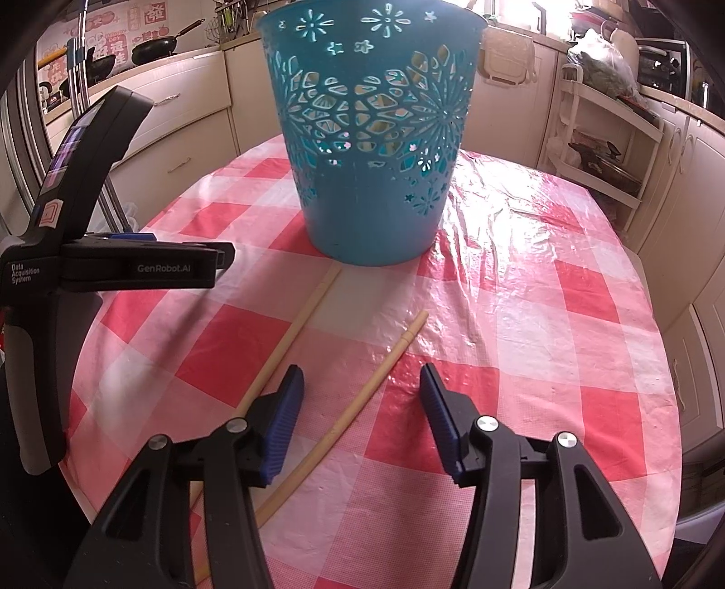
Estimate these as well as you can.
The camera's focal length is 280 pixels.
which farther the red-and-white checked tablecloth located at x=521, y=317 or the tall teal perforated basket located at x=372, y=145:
the red-and-white checked tablecloth
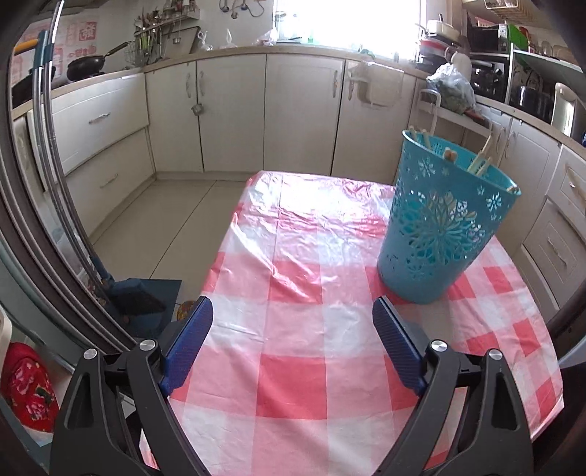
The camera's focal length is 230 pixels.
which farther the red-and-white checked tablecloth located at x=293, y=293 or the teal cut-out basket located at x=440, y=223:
the red-and-white checked tablecloth
